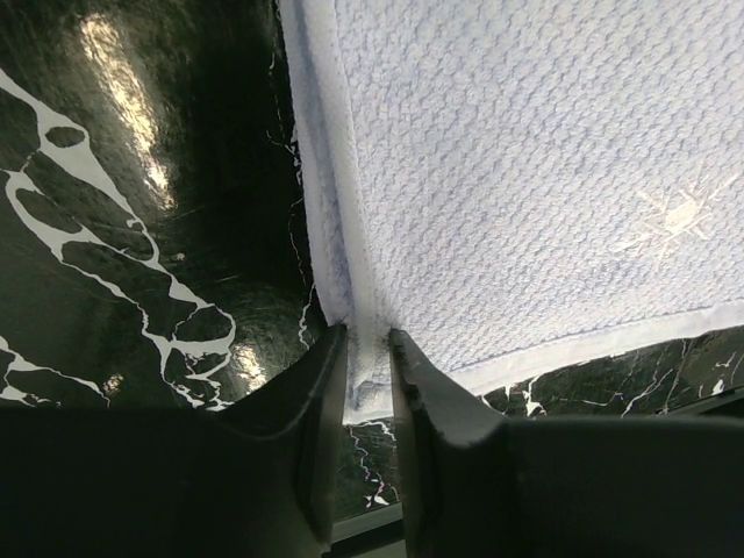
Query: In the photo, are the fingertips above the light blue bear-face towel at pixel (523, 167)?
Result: No.
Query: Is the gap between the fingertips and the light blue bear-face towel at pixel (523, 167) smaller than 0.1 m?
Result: Yes.
